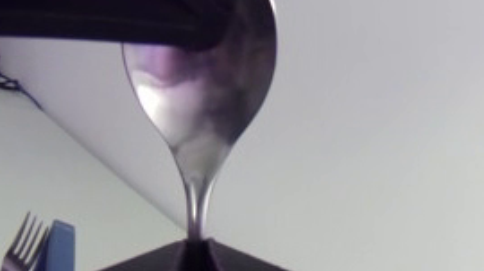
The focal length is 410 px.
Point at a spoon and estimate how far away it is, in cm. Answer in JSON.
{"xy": [199, 88], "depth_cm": 11.1}
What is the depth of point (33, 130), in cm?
84.8
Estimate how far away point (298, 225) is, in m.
0.720
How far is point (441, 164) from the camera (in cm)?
60.6
